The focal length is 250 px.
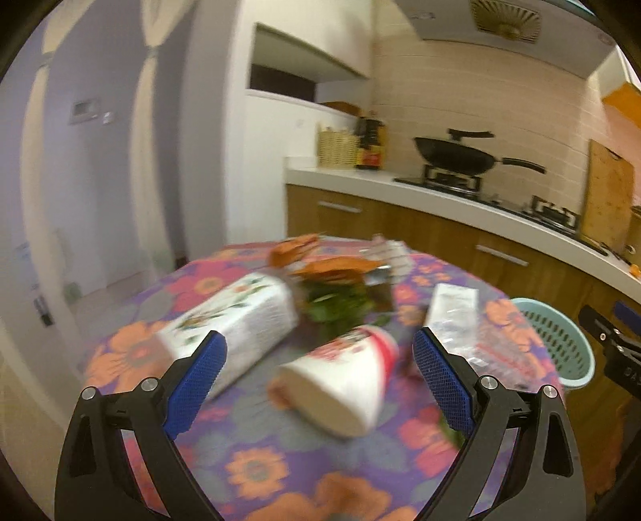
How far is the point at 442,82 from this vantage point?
0.807 meters

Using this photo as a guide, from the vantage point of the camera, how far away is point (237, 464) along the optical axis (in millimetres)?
125

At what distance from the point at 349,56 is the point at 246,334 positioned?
1.202 metres

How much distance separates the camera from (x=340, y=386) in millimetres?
140

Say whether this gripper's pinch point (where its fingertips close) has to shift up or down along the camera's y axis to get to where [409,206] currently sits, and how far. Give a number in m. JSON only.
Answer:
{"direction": "up", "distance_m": 0.185}

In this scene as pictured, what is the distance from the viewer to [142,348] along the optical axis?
0.208m

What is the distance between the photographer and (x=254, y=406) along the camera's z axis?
17.4cm

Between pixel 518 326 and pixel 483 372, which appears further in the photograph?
pixel 518 326

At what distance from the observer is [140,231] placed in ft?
2.354

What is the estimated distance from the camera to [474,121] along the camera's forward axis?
803mm

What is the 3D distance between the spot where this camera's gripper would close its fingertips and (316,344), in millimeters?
125

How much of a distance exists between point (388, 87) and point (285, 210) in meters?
0.852

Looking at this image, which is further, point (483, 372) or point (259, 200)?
point (259, 200)

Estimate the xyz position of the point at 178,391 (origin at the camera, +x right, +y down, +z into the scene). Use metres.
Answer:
(-0.048, 0.042, 0.065)

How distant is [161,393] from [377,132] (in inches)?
47.07

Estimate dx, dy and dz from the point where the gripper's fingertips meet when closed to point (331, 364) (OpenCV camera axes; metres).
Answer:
(0.008, 0.032, 0.026)

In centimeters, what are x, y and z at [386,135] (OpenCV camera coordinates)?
(32.6, -64.6, 107.4)

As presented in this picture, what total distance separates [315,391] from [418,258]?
36.3 cm

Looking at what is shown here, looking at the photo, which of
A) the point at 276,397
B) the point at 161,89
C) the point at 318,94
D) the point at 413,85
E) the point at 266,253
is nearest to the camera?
the point at 276,397

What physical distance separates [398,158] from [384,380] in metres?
1.162

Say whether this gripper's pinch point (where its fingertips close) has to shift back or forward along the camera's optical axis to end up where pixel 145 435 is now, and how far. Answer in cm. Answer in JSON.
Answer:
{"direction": "back", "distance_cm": 8.9}

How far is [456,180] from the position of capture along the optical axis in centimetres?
72.2

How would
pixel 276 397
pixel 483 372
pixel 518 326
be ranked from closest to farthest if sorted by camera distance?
pixel 483 372 < pixel 276 397 < pixel 518 326

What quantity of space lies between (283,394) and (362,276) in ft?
0.403

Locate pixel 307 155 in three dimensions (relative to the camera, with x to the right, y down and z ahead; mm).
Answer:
(-48, -406, 849)

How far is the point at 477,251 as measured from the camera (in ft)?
1.712

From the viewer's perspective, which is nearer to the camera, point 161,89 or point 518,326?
point 518,326
